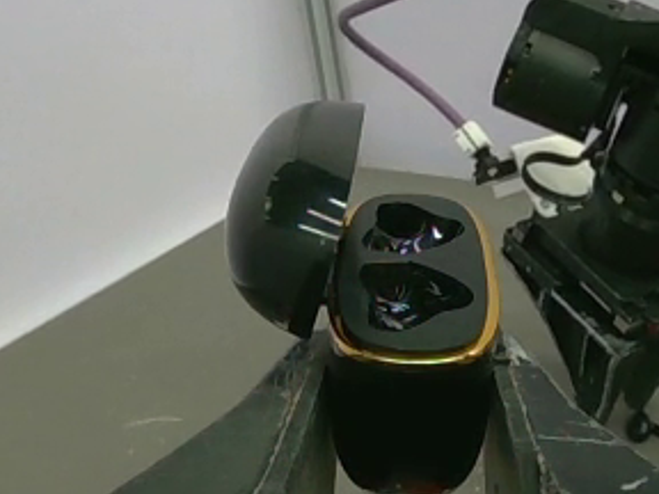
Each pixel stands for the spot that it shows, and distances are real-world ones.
Please compute the straight-line distance between the spot at pixel x=26, y=21 and the spot at pixel x=159, y=19. 13.9 centimetres.
How long would a straight line from the spot at pixel x=472, y=30 to the spot at pixel x=451, y=97 be? 7.9 centimetres.
Which sits further from the lens, the spot at pixel x=593, y=264 or the spot at pixel x=26, y=21? The spot at pixel x=26, y=21.
In the actual world, the spot at pixel x=410, y=21 is how far from the spot at pixel x=593, y=264? 54.5 centimetres.
Tell which is farther away: the spot at pixel x=472, y=30 or the spot at pixel x=589, y=168. The spot at pixel x=472, y=30.
